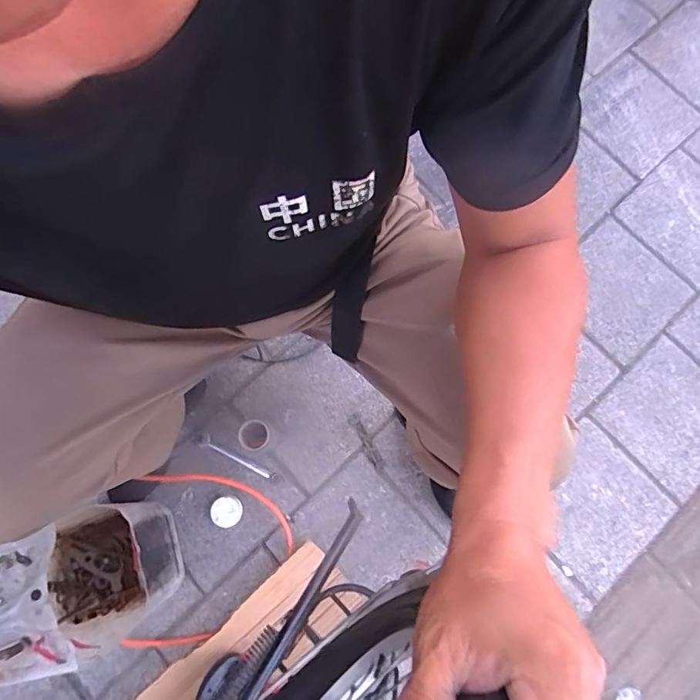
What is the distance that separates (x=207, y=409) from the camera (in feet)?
3.09

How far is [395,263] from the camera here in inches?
19.91

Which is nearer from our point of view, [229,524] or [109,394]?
[109,394]

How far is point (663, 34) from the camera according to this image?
1158 millimetres

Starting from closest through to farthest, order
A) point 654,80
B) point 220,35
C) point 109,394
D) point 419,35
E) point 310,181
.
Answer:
1. point 220,35
2. point 419,35
3. point 310,181
4. point 109,394
5. point 654,80

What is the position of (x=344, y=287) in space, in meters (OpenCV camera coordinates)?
(-0.006, -0.064, 0.496)

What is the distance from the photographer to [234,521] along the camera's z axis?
89.8 centimetres

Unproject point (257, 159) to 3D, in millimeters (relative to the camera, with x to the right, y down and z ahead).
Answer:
(-48, -98, 246)

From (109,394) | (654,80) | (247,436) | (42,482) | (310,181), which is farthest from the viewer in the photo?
(654,80)

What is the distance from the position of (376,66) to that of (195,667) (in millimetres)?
929

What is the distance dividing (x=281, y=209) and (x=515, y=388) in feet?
0.62

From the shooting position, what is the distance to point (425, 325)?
475 mm

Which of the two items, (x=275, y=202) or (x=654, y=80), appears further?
(x=654, y=80)

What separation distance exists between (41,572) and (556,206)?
2.358 feet

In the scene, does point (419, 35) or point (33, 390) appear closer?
point (419, 35)

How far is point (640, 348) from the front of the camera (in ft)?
3.21

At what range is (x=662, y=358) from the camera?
977 millimetres

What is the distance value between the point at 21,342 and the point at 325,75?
386 mm

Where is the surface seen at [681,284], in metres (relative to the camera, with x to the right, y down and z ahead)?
(0.703, -0.138, 1.014)

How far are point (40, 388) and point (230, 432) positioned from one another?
0.52 m

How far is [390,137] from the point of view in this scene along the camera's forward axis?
0.865ft

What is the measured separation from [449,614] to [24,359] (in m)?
0.42

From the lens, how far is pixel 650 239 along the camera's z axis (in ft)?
3.40
